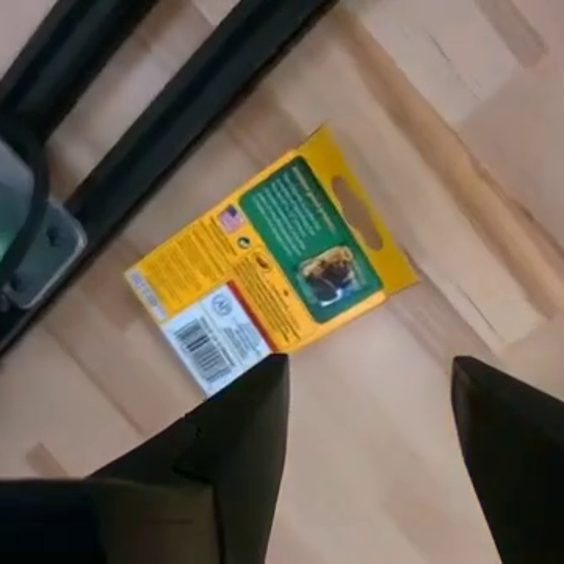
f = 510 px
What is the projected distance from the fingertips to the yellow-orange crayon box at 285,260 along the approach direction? about 4.6 in
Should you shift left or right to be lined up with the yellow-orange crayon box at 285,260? left
